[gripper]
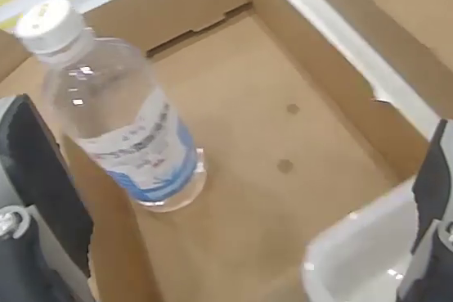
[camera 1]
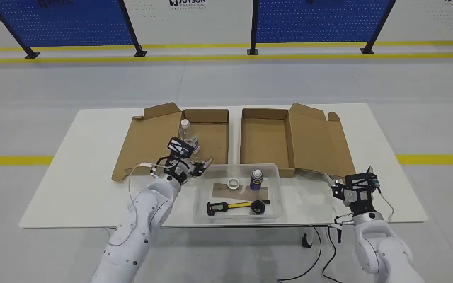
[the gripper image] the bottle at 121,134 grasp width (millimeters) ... 62
